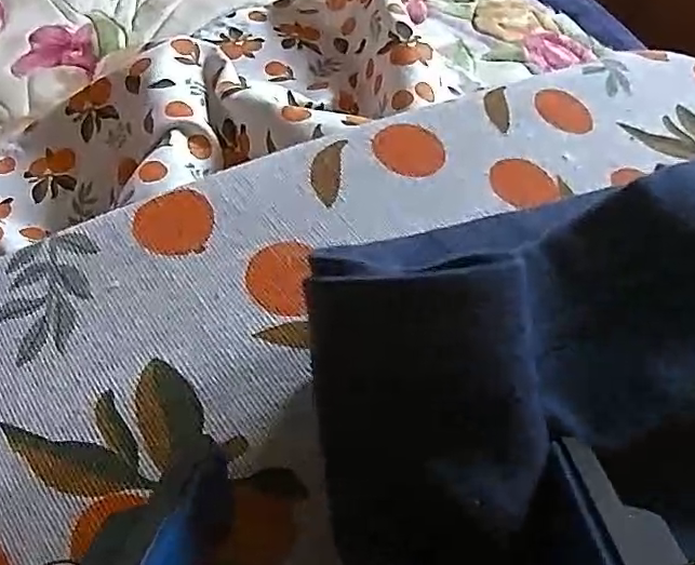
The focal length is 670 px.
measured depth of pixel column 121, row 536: 9.0 cm
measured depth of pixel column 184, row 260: 15.6 cm
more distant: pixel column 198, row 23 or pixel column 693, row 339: pixel column 198, row 23
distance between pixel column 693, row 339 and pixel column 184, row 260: 11.9 cm
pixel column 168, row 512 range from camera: 9.6 cm
